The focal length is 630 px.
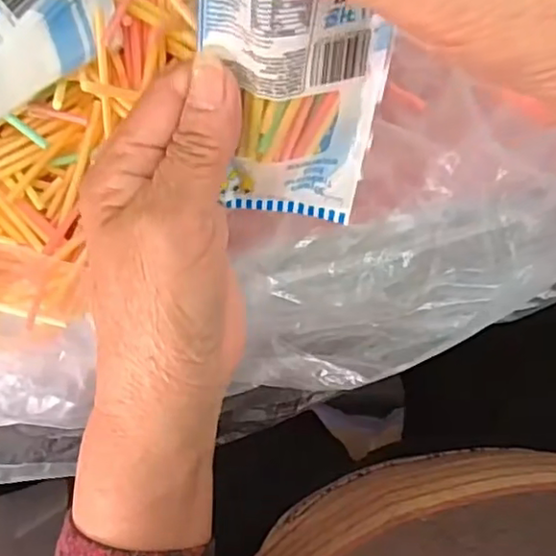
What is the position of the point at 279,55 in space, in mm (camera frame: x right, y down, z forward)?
(0, -67, 202)

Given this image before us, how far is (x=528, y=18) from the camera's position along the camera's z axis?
15.6 centimetres

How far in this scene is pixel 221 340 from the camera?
22.6cm

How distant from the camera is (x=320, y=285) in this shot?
11.09 inches

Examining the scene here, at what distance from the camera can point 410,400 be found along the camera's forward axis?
1.581 feet

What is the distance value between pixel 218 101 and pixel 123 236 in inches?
2.10

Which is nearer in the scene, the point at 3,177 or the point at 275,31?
the point at 275,31

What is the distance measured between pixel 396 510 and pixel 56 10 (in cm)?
26.5

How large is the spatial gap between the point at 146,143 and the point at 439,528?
0.201m

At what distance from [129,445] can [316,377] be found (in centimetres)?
7.9

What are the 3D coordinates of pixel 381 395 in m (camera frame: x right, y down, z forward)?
(0.094, 0.110, 0.583)

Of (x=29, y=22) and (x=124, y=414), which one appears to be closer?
(x=124, y=414)

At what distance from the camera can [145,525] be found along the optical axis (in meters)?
0.222

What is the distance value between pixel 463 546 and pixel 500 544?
1.5 cm

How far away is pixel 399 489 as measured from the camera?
31.2cm

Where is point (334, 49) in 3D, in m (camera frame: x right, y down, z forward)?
(0.017, -0.070, 0.210)

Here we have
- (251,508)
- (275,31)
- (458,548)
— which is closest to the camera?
(275,31)

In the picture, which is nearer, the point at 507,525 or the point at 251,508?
the point at 507,525

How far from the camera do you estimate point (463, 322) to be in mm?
263

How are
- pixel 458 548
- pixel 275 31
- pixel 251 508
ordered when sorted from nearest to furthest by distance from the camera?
pixel 275 31, pixel 458 548, pixel 251 508

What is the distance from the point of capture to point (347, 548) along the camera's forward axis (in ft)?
0.928

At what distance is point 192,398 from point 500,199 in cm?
15.0

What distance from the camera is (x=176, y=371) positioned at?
0.209 m
